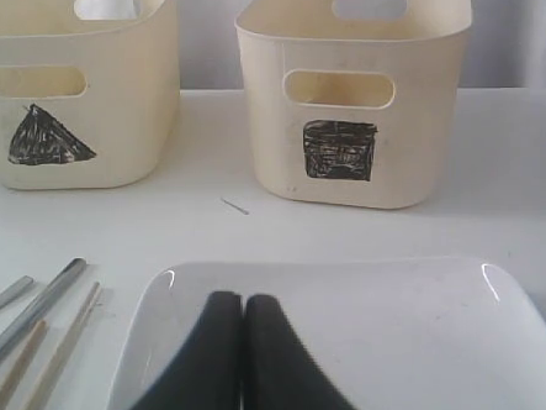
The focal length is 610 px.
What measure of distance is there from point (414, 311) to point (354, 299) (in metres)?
0.040

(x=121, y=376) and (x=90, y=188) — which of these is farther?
(x=90, y=188)

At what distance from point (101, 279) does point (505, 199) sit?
341mm

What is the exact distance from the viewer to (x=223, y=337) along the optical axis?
0.316ft

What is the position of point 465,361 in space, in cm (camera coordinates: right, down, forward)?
(11.4, 9.2, 37.7)

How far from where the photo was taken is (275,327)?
4.02 inches

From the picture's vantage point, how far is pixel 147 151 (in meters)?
0.563

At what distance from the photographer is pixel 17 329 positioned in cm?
40.2

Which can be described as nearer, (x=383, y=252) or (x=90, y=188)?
(x=383, y=252)

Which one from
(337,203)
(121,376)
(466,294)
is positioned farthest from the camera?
(337,203)

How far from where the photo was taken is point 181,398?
0.079 metres

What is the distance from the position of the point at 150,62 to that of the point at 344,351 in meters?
0.296

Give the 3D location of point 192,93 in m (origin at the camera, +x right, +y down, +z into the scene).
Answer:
(-0.102, -0.142, 0.762)

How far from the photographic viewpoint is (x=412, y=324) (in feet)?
1.325

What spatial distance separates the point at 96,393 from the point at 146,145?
10.17 inches

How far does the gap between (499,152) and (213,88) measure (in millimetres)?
383

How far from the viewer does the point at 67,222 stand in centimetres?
51.7

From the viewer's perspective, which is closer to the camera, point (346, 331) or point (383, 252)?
point (346, 331)

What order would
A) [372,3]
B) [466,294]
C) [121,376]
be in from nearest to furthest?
[121,376] < [466,294] < [372,3]

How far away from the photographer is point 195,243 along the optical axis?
1.592ft

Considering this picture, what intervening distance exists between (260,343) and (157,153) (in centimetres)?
50.7

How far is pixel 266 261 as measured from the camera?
46.1cm

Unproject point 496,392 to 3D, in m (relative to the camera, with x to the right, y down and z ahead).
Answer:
(0.125, 0.104, 0.357)
